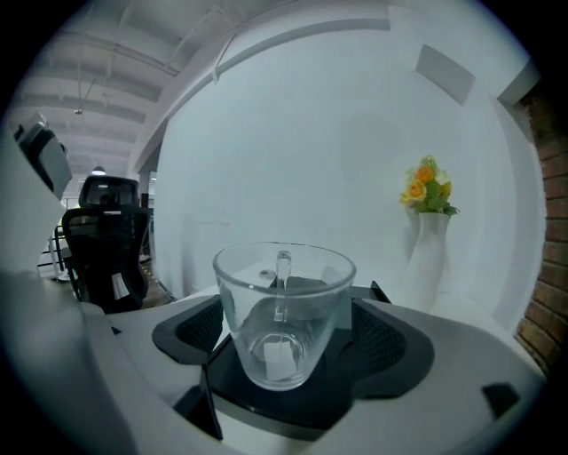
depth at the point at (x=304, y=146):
42.8 cm
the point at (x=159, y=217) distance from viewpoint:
109.4 cm
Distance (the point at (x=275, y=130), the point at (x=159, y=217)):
142.8 cm
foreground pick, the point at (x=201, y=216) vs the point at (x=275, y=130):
The point at (x=275, y=130)
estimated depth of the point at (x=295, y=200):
45.7 cm
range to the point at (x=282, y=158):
46.7 cm
